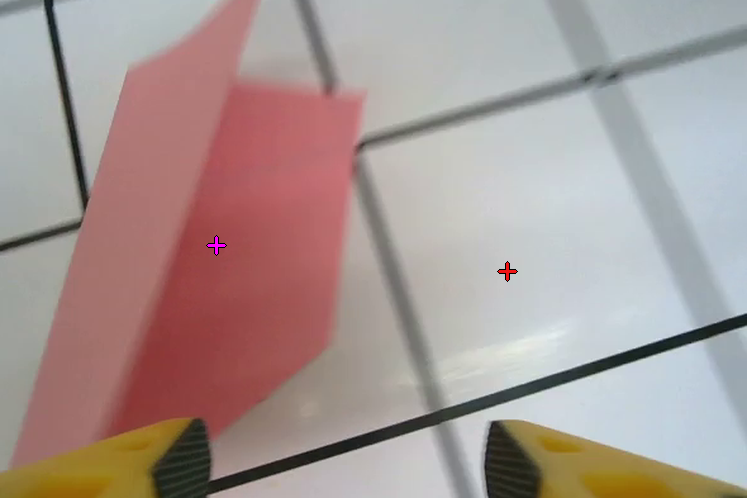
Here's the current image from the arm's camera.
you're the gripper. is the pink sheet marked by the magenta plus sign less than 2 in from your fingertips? No.
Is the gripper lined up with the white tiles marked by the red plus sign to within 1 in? No.
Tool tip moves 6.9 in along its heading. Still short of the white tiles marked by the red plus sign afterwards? No.
